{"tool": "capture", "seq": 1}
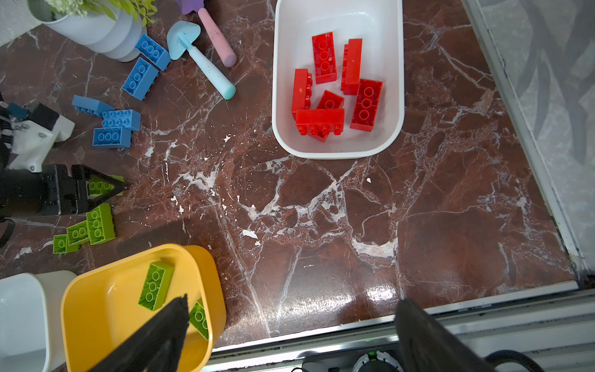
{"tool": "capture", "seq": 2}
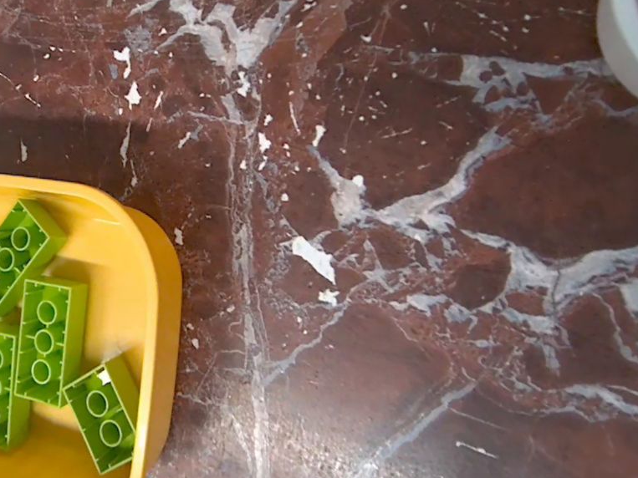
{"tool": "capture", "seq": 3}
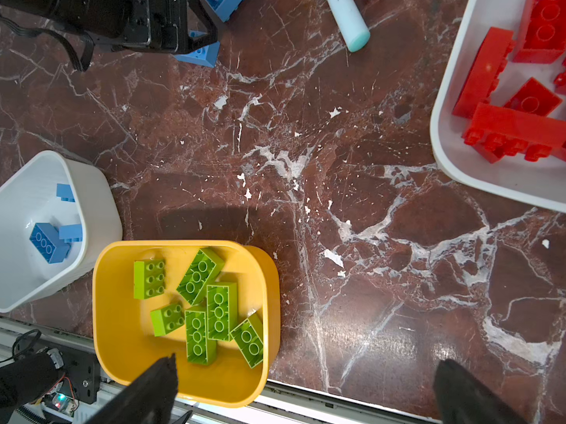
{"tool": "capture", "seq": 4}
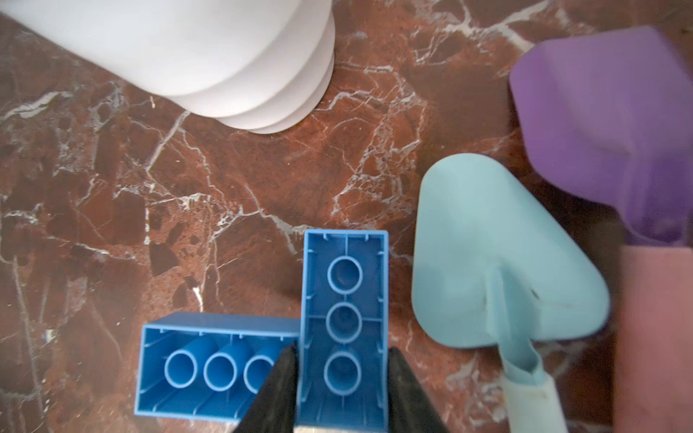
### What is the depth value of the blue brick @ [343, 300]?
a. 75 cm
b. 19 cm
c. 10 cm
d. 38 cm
c

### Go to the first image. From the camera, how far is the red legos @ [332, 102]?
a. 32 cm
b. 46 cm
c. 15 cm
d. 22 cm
a

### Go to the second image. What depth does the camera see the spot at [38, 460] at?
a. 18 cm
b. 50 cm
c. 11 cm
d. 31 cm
d

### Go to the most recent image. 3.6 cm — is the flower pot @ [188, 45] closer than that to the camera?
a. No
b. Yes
a

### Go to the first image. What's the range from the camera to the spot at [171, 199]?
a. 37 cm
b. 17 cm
a

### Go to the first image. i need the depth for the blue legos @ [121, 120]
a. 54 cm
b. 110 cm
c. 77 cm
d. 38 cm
d

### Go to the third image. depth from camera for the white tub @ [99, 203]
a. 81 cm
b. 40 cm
b

